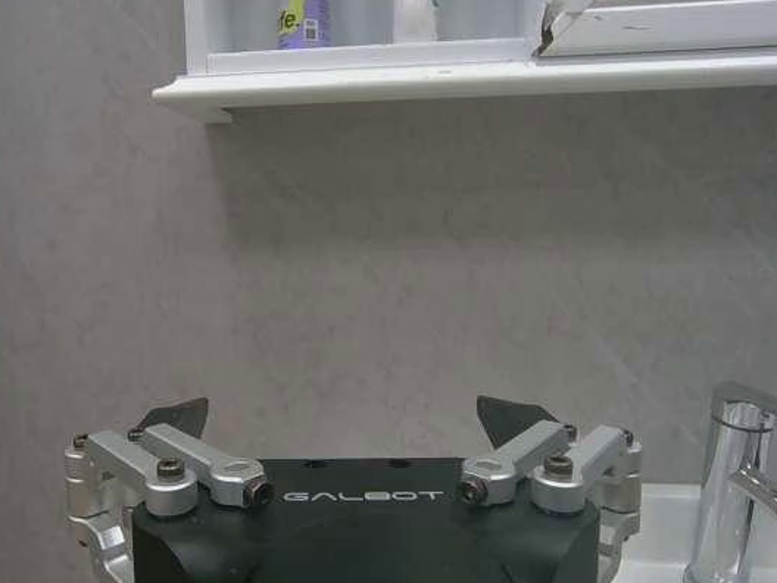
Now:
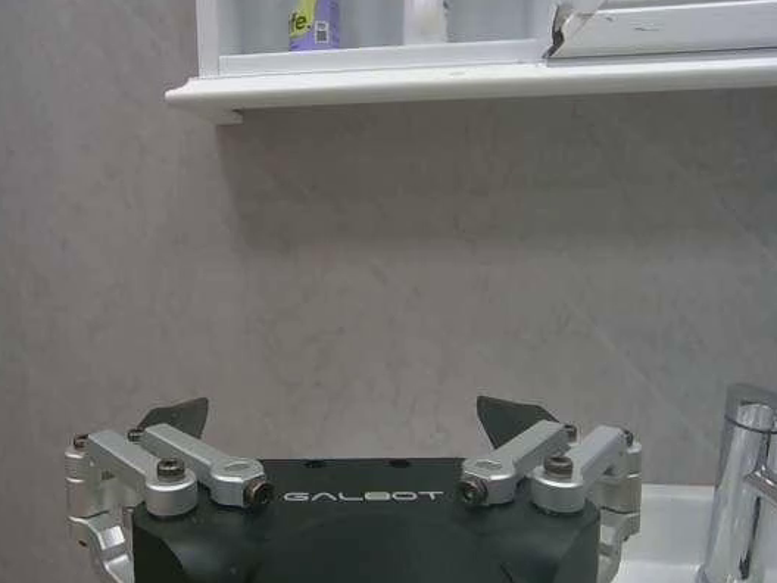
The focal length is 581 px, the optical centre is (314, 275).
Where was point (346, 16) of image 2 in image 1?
[335, 15]
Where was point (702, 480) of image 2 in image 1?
[689, 479]
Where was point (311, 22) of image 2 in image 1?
[300, 20]
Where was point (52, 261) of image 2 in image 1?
[41, 260]
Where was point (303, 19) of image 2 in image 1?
[292, 17]
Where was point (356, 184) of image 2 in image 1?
[347, 183]
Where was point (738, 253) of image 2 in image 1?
[728, 253]
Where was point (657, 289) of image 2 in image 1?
[647, 288]
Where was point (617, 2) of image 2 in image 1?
[606, 0]
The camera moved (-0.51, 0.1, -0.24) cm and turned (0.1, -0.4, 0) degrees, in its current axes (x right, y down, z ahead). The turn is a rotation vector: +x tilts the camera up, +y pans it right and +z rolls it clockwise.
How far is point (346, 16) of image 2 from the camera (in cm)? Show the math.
Same point in image 1: (335, 15)
Lens distortion: small
Without the rotation = (335, 15) rotated by (-0.1, 0.4, 0) degrees = (339, 16)
Disparity in x = 339 - 346 = -7 px, too small to triangulate
Depth by eye: about 55.7 cm
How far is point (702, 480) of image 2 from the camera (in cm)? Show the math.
Same point in image 1: (689, 479)
Lens distortion: small
Without the rotation = (689, 479) rotated by (-0.1, 0.4, 0) degrees = (695, 481)
Disparity in x = 695 - 702 = -7 px, too small to triangulate
Depth by eye: about 55.4 cm
